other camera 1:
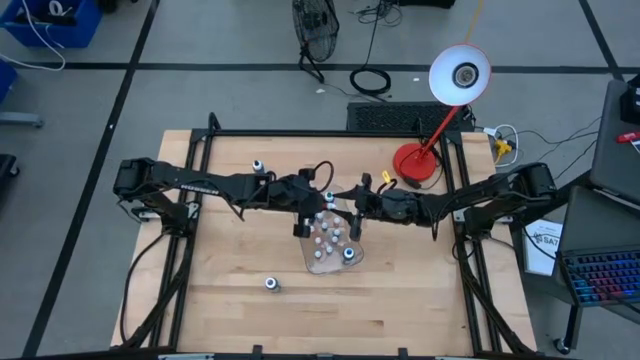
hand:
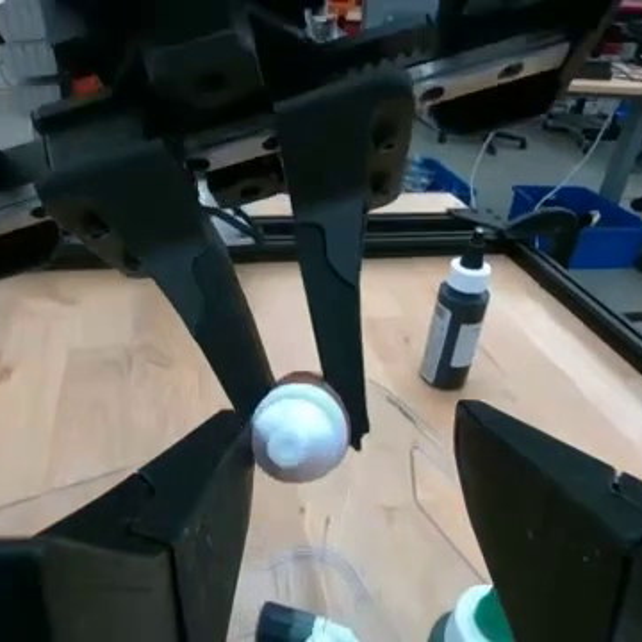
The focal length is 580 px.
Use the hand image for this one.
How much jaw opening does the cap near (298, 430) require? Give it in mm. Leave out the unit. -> 20
